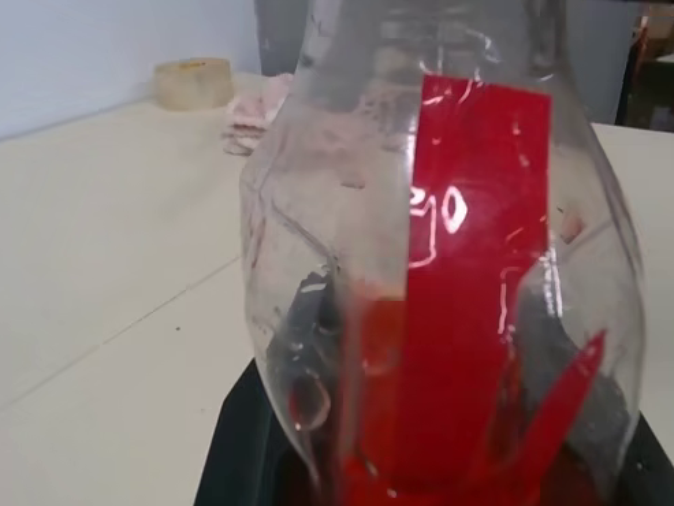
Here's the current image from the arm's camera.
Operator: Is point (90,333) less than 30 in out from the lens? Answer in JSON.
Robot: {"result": true}
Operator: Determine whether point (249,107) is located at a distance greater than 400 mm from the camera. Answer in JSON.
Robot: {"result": true}
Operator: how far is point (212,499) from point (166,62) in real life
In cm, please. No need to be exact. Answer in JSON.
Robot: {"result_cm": 77}
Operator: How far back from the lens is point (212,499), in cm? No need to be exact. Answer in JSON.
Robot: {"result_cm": 6}
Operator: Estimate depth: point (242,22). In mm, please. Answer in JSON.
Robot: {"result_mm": 843}
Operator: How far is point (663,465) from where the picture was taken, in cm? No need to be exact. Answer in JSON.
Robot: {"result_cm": 7}
